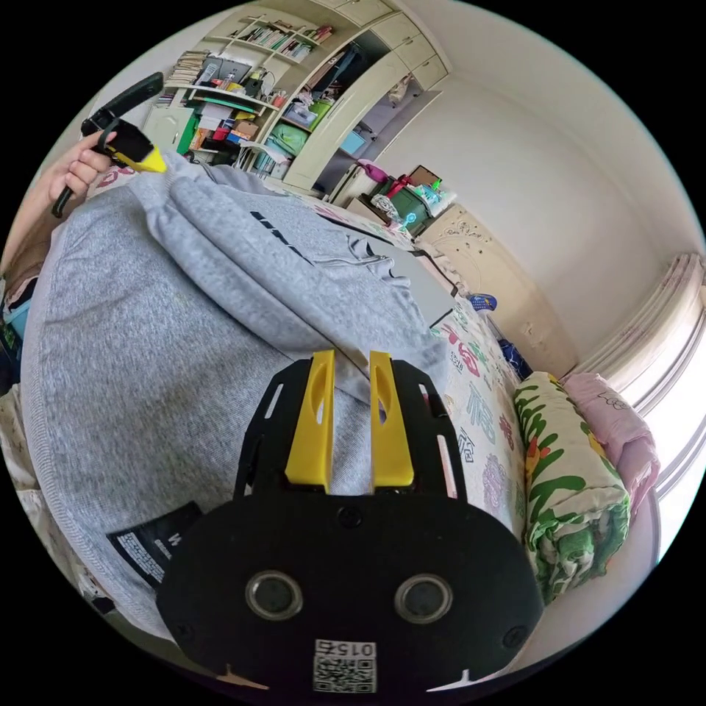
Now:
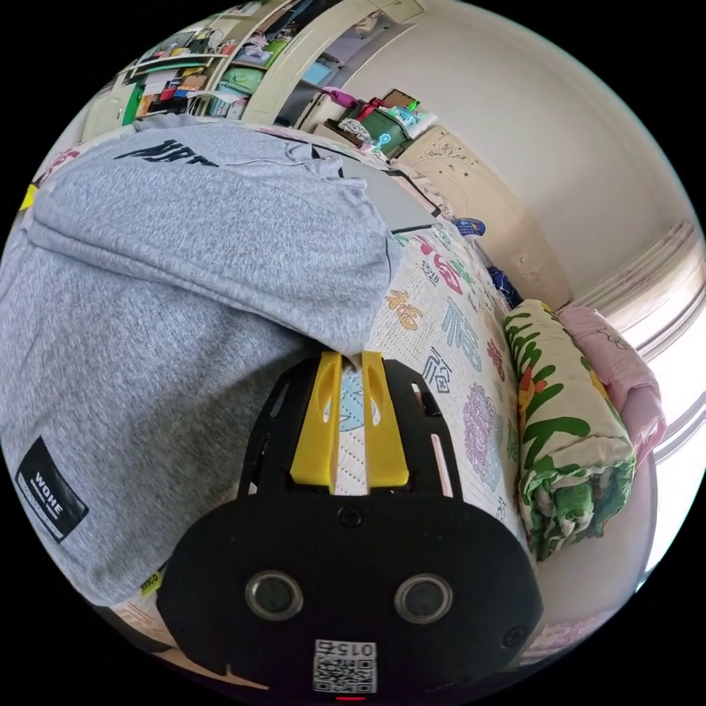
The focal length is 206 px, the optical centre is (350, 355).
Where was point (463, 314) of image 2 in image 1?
[481, 395]
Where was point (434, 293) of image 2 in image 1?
[460, 381]
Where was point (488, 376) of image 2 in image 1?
[500, 446]
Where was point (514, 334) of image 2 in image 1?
[522, 406]
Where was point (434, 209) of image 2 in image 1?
[452, 288]
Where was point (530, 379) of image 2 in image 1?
[536, 446]
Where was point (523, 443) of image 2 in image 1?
[529, 502]
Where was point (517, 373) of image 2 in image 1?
[524, 442]
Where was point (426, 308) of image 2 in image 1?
[455, 396]
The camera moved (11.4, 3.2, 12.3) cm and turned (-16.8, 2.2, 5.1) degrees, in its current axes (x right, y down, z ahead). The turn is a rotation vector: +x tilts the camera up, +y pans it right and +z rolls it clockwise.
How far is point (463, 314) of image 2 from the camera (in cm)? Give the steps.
Match in image 1: (481, 395)
Lens distortion: too large to triangulate
Depth ≈ 60.0 cm
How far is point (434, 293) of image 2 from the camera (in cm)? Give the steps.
Match in image 1: (460, 381)
Lens distortion: too large to triangulate
Depth ≈ 51.6 cm
